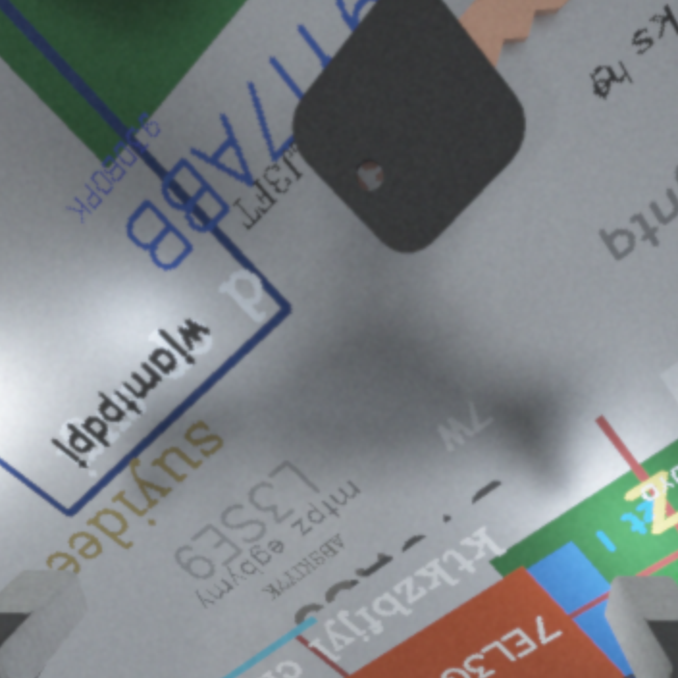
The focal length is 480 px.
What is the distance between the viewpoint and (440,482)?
0.281 ft

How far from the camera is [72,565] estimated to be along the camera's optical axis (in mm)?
99

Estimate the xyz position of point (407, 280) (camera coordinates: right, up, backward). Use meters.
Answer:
(0.011, 0.009, -0.078)

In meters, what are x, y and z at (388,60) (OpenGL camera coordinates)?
(0.007, 0.036, -0.070)

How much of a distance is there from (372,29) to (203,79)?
0.025 meters

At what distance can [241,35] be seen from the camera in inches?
2.92

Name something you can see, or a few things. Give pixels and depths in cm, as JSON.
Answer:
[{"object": "key", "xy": [445, 78], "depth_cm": 6.9}]

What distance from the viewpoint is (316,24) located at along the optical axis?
2.86 inches

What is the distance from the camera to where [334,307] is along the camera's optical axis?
0.081m

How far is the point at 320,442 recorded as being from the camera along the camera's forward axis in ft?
0.284

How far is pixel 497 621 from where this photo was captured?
9.2 centimetres

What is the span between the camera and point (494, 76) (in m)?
0.068
